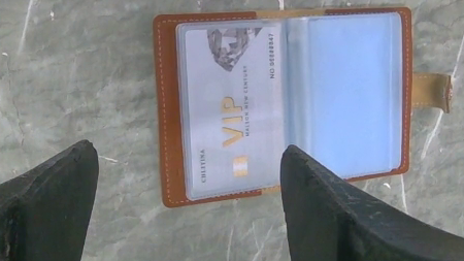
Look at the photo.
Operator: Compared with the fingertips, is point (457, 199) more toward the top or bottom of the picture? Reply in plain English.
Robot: Point (457, 199) is closer to the bottom edge than the fingertips.
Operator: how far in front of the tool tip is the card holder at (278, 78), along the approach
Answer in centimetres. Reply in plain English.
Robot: Along where the gripper points, the separation between its tips and the card holder at (278, 78) is 8.4 centimetres.
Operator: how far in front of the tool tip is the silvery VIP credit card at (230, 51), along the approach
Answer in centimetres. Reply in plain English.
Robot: Along where the gripper points, the separation between its tips and the silvery VIP credit card at (230, 51) is 8.9 centimetres.
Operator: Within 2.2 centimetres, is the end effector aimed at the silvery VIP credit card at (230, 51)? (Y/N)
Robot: N
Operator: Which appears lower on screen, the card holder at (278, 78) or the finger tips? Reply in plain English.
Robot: In the photo, the finger tips appear lower than the card holder at (278, 78).
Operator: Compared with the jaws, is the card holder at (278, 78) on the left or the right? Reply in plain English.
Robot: With respect to the fingers, the card holder at (278, 78) is located on the right.
